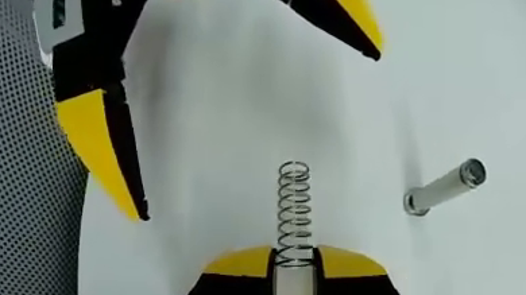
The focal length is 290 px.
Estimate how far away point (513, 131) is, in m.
0.166
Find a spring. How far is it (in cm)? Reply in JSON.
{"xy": [294, 200], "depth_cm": 14.7}
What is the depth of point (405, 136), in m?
0.164
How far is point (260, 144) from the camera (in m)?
0.162
